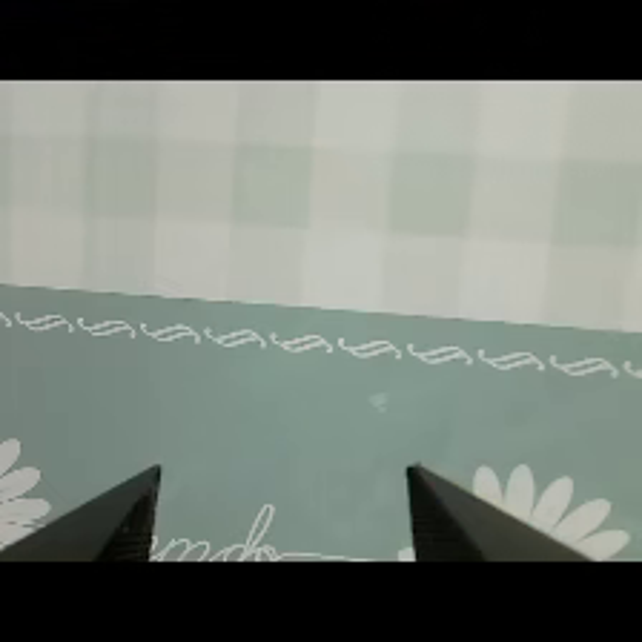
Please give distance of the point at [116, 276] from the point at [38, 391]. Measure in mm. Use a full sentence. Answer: Between the point at [116, 276] and the point at [38, 391], the distance is 77mm.
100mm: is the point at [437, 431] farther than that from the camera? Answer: yes
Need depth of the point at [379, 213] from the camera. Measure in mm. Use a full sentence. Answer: The camera is separated from the point at [379, 213] by 333mm.
